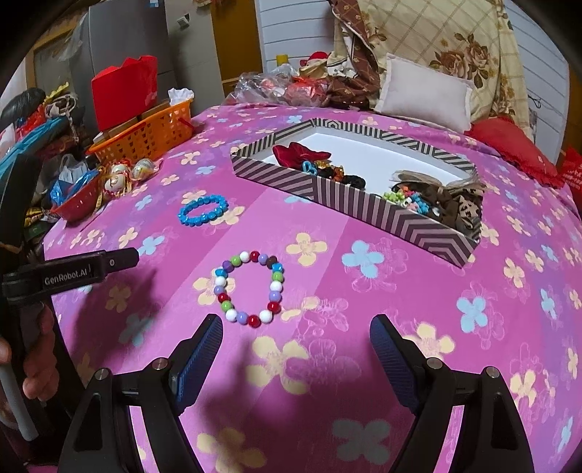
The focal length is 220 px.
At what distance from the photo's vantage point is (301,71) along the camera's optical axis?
0.790 meters

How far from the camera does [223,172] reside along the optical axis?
0.339 meters

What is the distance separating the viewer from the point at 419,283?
0.566 ft

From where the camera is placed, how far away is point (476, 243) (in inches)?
5.83

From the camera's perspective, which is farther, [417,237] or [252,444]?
[417,237]

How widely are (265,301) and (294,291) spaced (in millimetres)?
24

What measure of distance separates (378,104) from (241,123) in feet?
1.886

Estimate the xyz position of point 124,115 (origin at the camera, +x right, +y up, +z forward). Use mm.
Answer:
(-412, 351, 347)

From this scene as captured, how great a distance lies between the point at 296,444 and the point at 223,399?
0.188ft

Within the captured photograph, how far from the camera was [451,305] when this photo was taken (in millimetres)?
154

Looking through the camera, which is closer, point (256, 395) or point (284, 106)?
point (256, 395)

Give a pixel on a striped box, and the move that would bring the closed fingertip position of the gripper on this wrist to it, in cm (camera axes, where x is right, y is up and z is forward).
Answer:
(349,198), offset (5.6, 9.7, 8.8)

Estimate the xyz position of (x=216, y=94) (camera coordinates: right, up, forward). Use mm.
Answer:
(-537, 1152, 1192)

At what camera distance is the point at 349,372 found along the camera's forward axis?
0.133 m

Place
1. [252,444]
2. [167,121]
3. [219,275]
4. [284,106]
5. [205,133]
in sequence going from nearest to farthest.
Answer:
[252,444]
[219,275]
[167,121]
[205,133]
[284,106]

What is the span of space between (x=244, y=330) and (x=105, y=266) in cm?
12.4

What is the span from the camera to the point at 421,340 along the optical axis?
5.51 inches

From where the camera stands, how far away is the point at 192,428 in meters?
0.109
